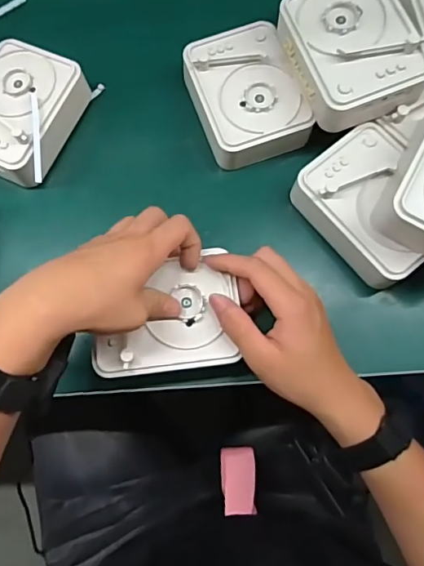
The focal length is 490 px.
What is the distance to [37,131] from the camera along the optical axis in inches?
16.65

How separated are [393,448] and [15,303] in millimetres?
292

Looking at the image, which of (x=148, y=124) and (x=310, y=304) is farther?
(x=148, y=124)

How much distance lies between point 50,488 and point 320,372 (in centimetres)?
36.6

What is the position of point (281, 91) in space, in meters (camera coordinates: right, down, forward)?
(0.065, -0.179, 0.446)

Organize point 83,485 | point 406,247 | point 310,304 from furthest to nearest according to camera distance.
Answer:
point 83,485 > point 406,247 > point 310,304

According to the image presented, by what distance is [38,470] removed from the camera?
0.58 m

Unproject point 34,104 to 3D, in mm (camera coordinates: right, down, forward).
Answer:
(-164, -165, 428)

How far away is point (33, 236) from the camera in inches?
18.48

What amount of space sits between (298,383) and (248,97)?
0.850 ft

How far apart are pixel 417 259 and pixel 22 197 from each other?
14.63 inches

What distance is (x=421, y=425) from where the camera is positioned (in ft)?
2.76

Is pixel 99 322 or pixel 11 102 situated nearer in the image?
pixel 99 322

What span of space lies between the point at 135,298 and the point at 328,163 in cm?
21.4

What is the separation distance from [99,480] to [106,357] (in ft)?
0.74

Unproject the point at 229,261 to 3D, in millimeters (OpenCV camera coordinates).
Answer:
(14, -18, 394)

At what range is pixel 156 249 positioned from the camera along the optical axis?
36.2 cm

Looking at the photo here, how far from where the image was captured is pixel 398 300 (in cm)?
45.6

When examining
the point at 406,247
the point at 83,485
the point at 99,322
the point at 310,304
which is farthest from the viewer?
the point at 83,485

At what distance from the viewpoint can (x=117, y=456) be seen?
59.0 cm

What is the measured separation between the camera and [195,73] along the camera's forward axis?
0.45 metres

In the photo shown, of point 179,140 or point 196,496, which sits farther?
point 196,496

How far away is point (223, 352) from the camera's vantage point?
39.7 centimetres
